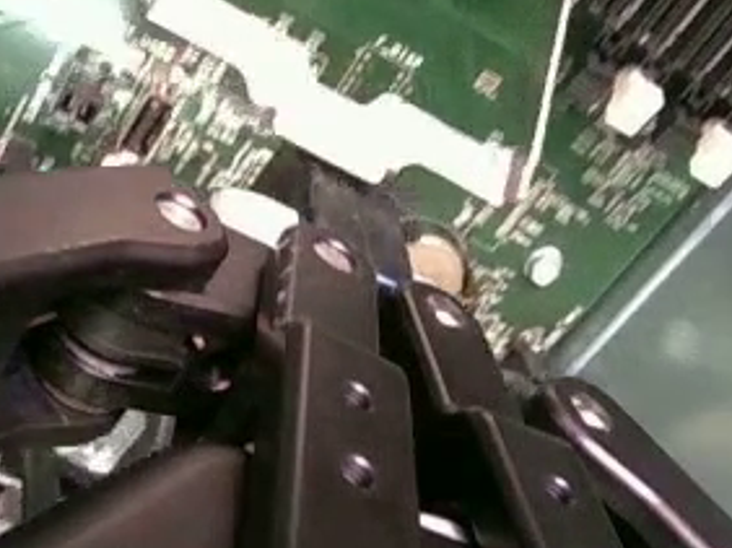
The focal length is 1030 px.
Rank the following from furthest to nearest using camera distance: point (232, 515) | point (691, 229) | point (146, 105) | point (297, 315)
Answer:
point (691, 229)
point (146, 105)
point (297, 315)
point (232, 515)

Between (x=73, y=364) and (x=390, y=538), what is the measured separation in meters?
0.049

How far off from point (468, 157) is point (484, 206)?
0.012 metres

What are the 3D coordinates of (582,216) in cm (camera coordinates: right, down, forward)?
(4.4, -1.2, 21.8)

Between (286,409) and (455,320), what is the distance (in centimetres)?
4.7

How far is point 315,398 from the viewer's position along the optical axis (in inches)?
3.60

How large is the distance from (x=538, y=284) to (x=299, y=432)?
14.6cm

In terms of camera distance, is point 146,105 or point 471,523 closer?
point 471,523

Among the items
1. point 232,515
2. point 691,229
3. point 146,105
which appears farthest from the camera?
point 691,229

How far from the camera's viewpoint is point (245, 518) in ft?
0.263

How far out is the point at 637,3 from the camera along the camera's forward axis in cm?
19.1

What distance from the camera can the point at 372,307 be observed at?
0.395 feet

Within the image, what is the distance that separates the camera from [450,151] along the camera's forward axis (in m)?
0.206

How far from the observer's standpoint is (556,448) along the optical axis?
106mm

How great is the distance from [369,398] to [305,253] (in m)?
0.030

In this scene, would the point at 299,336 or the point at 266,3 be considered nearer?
the point at 299,336

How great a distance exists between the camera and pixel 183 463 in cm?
8.6

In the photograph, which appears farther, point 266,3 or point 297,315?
point 266,3

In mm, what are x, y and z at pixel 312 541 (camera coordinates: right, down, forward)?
(-4, 19, 74)

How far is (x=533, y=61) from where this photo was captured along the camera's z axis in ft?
0.650

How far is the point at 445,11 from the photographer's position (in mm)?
191

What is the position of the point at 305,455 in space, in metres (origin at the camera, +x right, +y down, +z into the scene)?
(-0.005, 0.015, 0.083)

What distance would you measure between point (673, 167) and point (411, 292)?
0.329 feet
